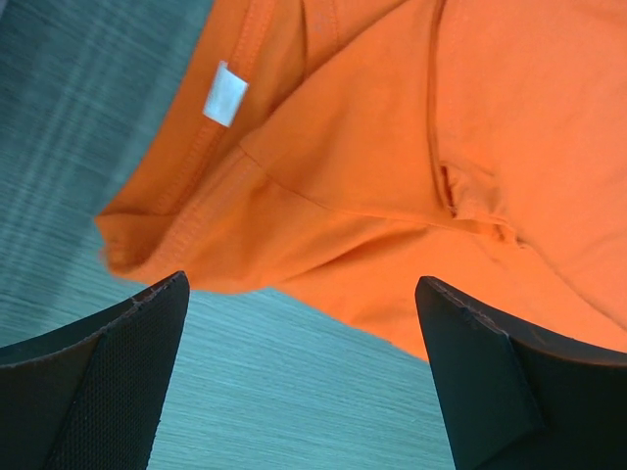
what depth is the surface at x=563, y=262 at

324 millimeters

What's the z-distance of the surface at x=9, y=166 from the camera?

187 millimeters

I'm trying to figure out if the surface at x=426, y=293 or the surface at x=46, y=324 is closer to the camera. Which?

the surface at x=426, y=293

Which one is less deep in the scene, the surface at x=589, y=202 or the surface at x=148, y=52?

the surface at x=148, y=52

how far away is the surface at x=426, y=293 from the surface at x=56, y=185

188 millimeters

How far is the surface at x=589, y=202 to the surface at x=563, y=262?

54 millimeters

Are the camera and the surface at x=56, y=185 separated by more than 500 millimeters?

no

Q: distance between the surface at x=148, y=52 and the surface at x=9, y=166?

89 millimeters

